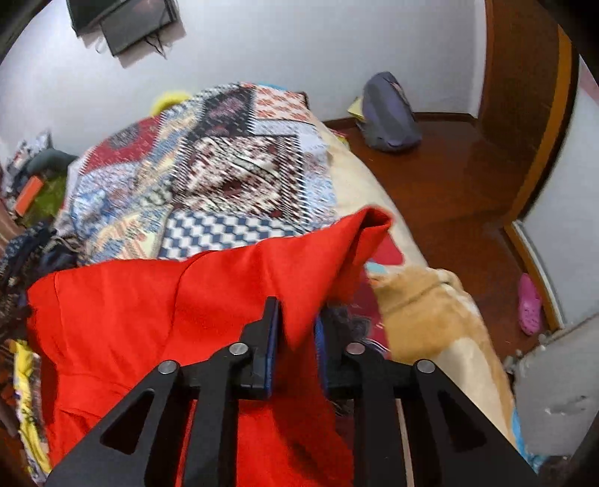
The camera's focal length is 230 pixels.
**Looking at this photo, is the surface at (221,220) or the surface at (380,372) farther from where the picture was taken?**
I think the surface at (221,220).

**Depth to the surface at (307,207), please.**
The depth is 13.5 in.

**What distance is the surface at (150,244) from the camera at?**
Roughly 10.5 in.

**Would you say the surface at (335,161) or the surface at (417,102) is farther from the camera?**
the surface at (417,102)

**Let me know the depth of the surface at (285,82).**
About 41.4 in from the camera.

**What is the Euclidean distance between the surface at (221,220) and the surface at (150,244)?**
About 4.1 in apart.

